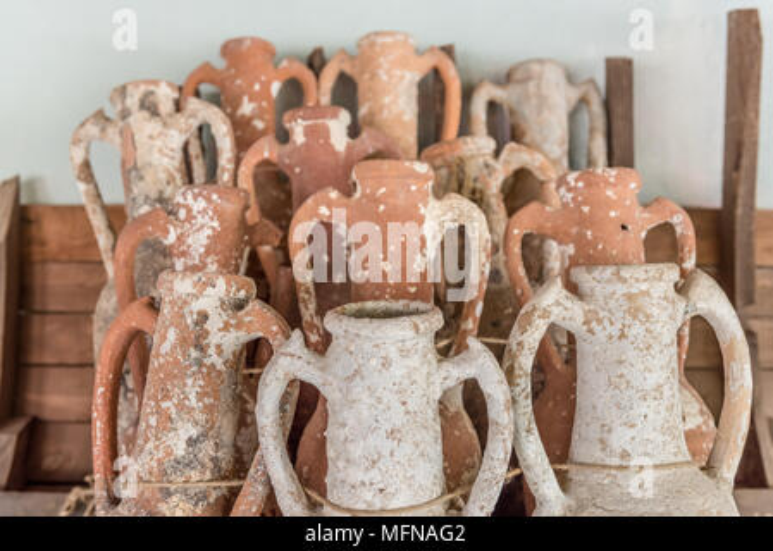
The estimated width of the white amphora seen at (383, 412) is 26.2 centimetres.
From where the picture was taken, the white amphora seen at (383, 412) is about 93.3 centimetres away.
